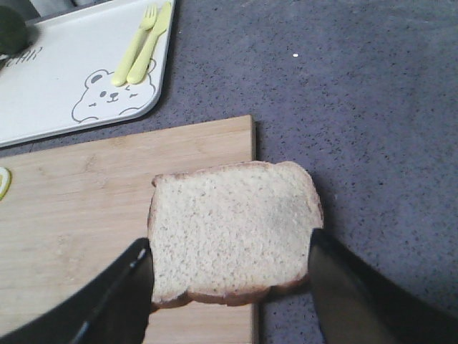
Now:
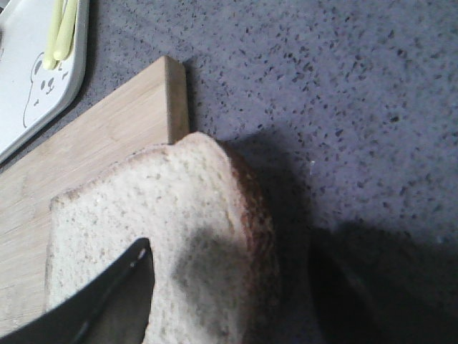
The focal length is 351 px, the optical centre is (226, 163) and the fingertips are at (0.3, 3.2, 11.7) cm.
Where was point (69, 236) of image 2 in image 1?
[175, 200]
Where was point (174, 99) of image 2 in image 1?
[253, 141]
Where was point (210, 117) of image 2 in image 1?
[271, 158]
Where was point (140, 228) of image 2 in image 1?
[245, 202]
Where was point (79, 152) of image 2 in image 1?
[162, 152]
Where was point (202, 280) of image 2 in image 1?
[291, 230]
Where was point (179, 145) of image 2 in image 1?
[279, 165]
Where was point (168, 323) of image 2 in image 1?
[266, 249]
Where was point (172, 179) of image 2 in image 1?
[271, 181]
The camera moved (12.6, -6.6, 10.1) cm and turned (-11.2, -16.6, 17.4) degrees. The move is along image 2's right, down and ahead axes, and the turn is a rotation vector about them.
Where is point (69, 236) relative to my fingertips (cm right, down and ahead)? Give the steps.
In image 1: (175, 200)
Lens distortion: small
Corrected for the turn = (175, 200) rotated by (11.2, 16.6, -17.4) degrees = (279, 130)
Parallax in x = 279 - 69 = 210 px
Pixels from centre = 279 - 226 = 53 px
Depth = (focal length * move right - pixels from centre * move ahead) / parallax = (351 * 12.6 - 53 * 10.1) / 210 = (4422.6 - 535.3) / 210 = 3887.3 / 210 = 18.5 cm
Right of the camera = (x - centre x) * depth / focal length = (69 - 226) * 18.5 / 351 = -8.3 cm
Down from the camera = (y - centre y) * depth / focal length = (236 - 163) * 18.5 / 351 = 3.8 cm
Offset = (right, down, depth) - fingertips = (-8.3, 3.8, 18.5) - (0.3, 3.2, 11.7) = (-8.6, 0.6, 6.8) cm
Is that point where the fingertips would close? no
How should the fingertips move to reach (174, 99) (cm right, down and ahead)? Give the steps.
In image 1: (253, 141)
Lens distortion: small
Corrected for the turn = (253, 141) rotated by (11.2, 16.6, -17.4) degrees = (342, 43)
Parallax in x = 342 - 174 = 168 px
Pixels from centre = 342 - 226 = 116 px
Depth = (focal length * move right - pixels from centre * move ahead) / parallax = (351 * 12.6 - 116 * 10.1) / 168 = (4422.6 - 1171.6) / 168 = 3251 / 168 = 19.4 cm
Right of the camera = (x - centre x) * depth / focal length = (174 - 226) * 19.4 / 351 = -2.9 cm
Down from the camera = (y - centre y) * depth / focal length = (99 - 163) * 19.4 / 351 = -3.5 cm
Offset = (right, down, depth) - fingertips = (-2.9, -3.5, 19.4) - (0.3, 3.2, 11.7) = (-3.2, -6.7, 7.7) cm
Is that point where the fingertips would close? no
